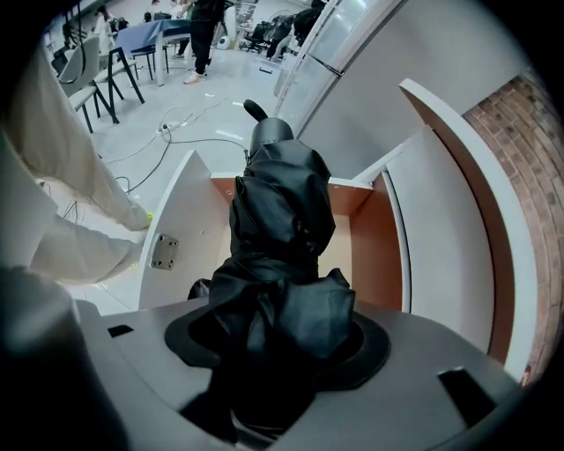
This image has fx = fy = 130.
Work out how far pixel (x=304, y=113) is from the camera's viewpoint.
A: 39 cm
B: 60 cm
A: 39 cm

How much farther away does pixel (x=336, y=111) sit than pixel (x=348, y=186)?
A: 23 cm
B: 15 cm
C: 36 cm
B: 15 cm

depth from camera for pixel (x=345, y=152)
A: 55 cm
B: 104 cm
A: 55 cm

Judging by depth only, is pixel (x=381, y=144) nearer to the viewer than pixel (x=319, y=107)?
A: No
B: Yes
A: No

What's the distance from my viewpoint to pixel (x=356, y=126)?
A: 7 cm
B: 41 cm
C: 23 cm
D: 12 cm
B: 41 cm

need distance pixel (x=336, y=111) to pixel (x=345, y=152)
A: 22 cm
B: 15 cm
A: 22 cm

